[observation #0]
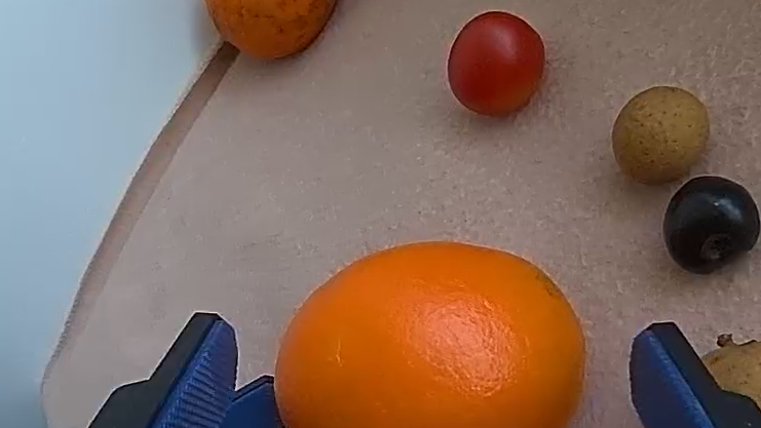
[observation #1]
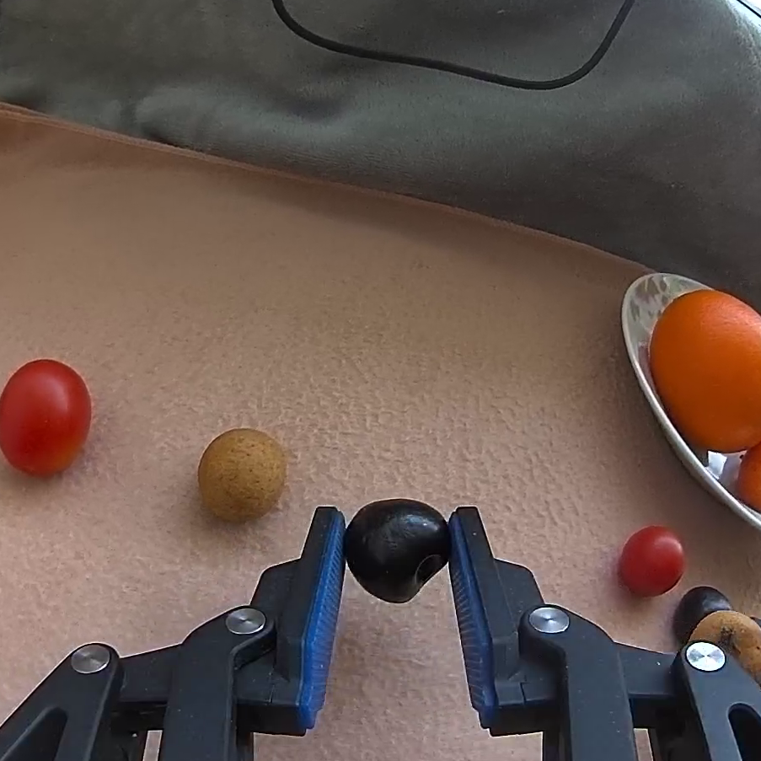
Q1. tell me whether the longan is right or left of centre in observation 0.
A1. right

